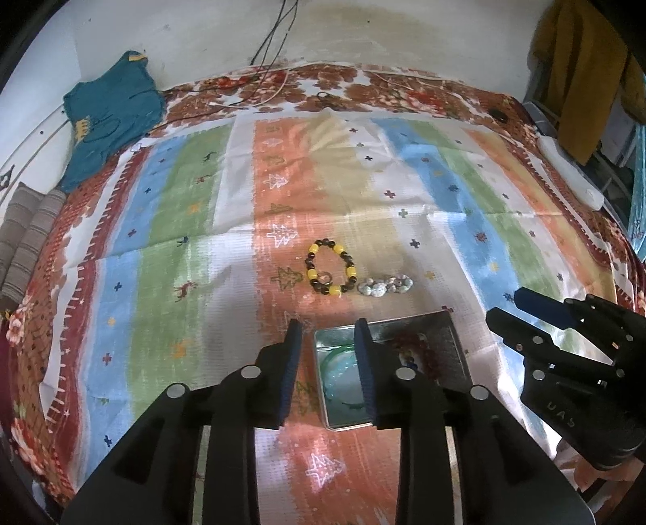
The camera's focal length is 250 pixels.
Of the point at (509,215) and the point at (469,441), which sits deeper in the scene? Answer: the point at (509,215)
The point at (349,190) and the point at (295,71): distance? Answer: 67 cm
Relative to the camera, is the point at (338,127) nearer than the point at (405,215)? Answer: nope
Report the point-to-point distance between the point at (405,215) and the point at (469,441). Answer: 37 cm
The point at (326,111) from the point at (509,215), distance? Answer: 53 cm
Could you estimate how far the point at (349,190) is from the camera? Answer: 41 cm
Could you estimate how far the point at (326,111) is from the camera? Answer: 59 cm
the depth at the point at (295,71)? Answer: 70 cm
